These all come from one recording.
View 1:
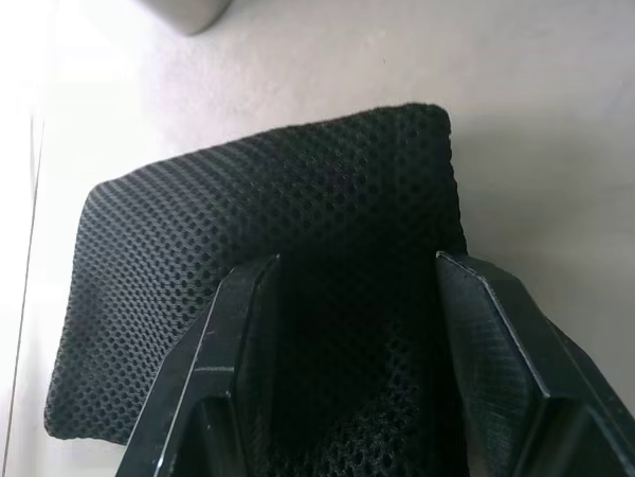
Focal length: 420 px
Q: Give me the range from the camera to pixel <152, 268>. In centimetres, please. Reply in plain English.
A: The camera is separated from pixel <152, 268> by 12.2 cm.
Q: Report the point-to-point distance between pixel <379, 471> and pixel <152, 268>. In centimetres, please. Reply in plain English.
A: A straight line from pixel <379, 471> to pixel <152, 268> would be 8.1 cm long.
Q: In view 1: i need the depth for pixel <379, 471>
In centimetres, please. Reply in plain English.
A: The range from the camera to pixel <379, 471> is 8.0 cm.
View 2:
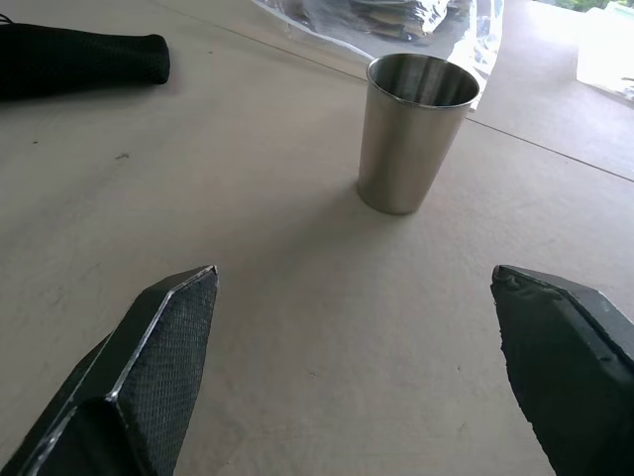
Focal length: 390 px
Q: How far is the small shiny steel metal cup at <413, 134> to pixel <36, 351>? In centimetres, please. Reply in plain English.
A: A string stretched from the small shiny steel metal cup at <413, 134> to pixel <36, 351> would measure 19.9 cm.
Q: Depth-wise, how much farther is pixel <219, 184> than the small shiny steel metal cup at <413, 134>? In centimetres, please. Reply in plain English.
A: The range offset of pixel <219, 184> beyond the small shiny steel metal cup at <413, 134> is 4.6 cm.
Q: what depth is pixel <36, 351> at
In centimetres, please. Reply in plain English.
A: Measured from the camera, pixel <36, 351> is 16.4 cm away.
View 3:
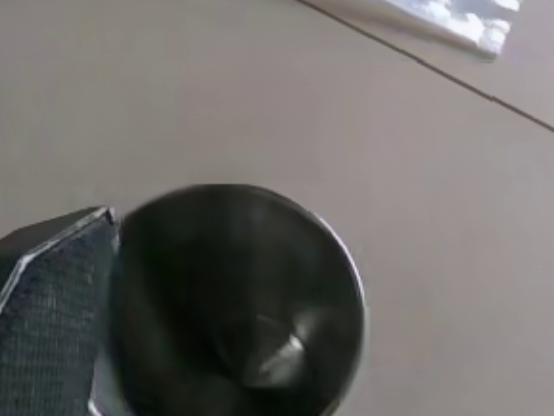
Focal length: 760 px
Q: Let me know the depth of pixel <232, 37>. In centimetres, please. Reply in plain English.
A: The estimated depth of pixel <232, 37> from the camera is 27.7 cm.
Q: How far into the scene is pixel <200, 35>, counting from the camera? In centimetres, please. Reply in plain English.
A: The distance between the lens and pixel <200, 35> is 27.8 cm.
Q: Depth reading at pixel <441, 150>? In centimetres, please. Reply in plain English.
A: The camera sees pixel <441, 150> at a depth of 26.1 cm.
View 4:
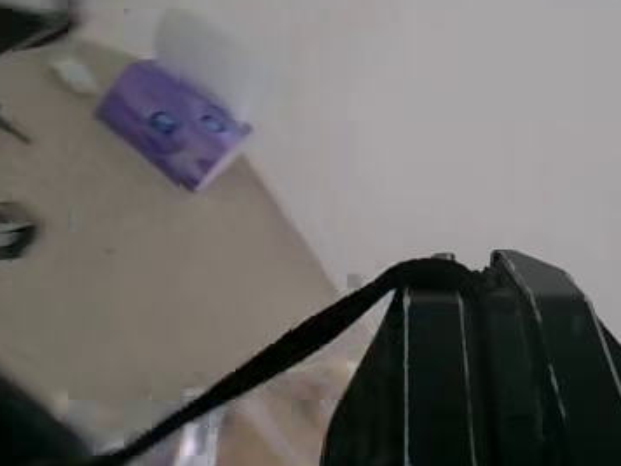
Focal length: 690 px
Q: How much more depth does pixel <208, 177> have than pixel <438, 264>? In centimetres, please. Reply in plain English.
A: Seen from the camera, pixel <208, 177> lies further off than pixel <438, 264> by about 58.9 cm.
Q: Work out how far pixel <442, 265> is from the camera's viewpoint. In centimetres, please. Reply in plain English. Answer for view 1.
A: From the look of it, pixel <442, 265> is 9.0 cm from the camera.
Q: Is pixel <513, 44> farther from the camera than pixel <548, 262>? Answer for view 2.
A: yes
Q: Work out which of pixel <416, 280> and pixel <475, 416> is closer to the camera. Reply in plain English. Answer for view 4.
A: Between pixel <475, 416> and pixel <416, 280>, the nearer to the camera turns out to be pixel <475, 416>.
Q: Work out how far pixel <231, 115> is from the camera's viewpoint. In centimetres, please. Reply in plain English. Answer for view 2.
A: Pixel <231, 115> appears at a camera distance of 29.5 cm.
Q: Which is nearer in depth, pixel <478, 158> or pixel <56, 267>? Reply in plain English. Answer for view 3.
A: In the depth comparison of pixel <478, 158> and pixel <56, 267>, the closer one is pixel <56, 267>.
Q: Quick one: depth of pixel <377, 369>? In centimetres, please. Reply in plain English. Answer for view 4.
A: From where the picture was taken, pixel <377, 369> is about 7.2 cm away.
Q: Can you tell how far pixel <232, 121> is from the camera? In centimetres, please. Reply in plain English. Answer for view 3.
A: The picture puts pixel <232, 121> at a depth of 26.5 cm.
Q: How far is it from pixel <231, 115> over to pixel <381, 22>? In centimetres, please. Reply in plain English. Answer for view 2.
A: Measured point to point, pixel <231, 115> and pixel <381, 22> are 21.7 cm apart.
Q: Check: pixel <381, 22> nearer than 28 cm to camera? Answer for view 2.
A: no
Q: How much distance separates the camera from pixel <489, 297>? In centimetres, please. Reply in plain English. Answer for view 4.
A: The depth at pixel <489, 297> is 8.0 cm.
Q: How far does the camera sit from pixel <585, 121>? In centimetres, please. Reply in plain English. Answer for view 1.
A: Looking through the camera, pixel <585, 121> is about 9.7 cm away.
